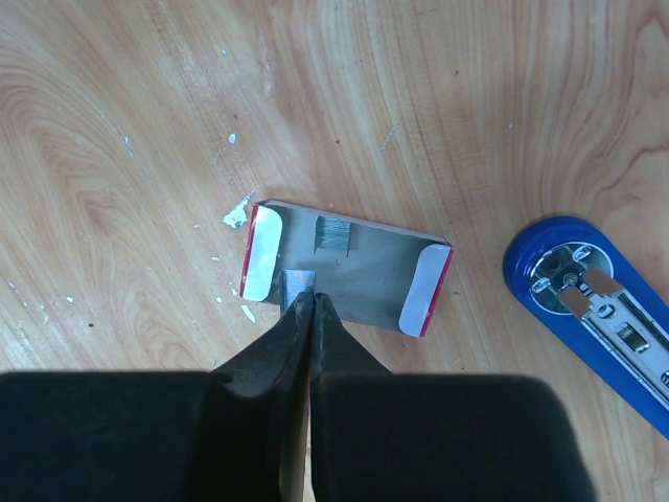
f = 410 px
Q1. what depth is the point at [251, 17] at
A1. 13.2 centimetres

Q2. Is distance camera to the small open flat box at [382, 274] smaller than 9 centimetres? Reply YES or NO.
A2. NO

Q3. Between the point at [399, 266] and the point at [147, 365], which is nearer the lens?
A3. the point at [399, 266]

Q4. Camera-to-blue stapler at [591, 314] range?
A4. 12.4 centimetres

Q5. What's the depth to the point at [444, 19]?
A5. 12.8 centimetres

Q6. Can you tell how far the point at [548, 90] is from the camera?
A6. 13.2 centimetres

